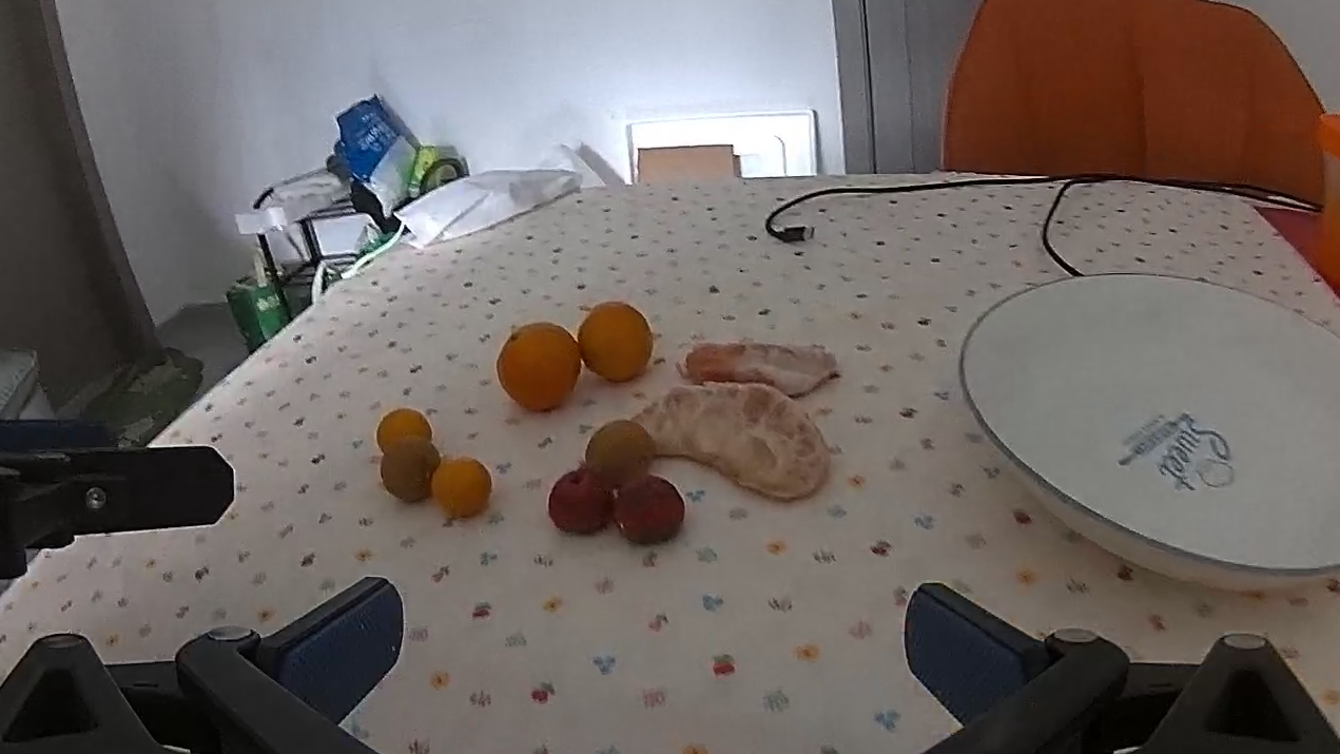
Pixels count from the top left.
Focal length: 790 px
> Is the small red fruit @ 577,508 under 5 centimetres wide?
Yep.
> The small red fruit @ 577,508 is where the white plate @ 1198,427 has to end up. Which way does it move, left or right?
left
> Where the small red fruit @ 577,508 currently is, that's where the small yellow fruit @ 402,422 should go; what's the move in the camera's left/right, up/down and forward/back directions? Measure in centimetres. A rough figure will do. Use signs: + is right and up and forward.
(+9, -3, -6)
